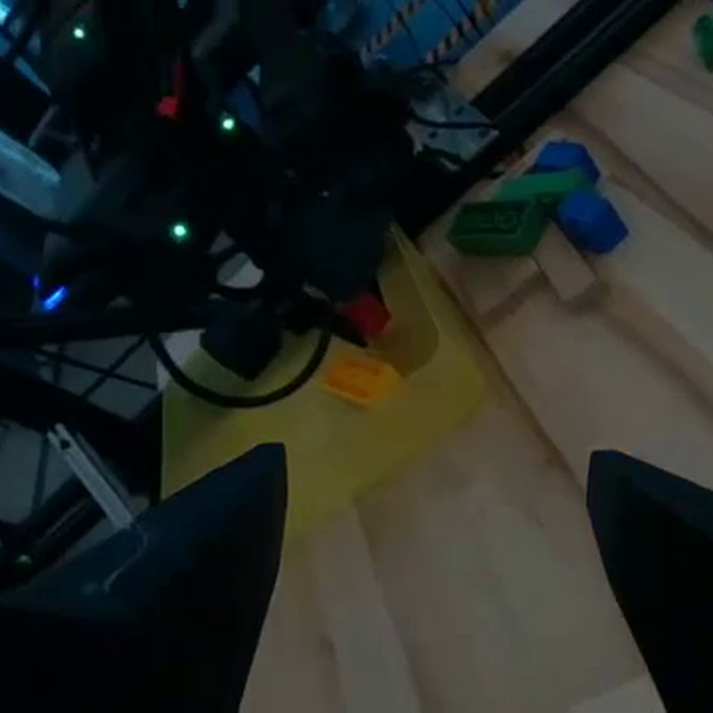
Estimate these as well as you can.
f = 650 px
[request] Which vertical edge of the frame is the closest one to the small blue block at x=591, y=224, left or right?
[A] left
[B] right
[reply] B
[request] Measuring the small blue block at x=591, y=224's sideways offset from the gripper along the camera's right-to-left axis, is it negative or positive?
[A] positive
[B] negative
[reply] B
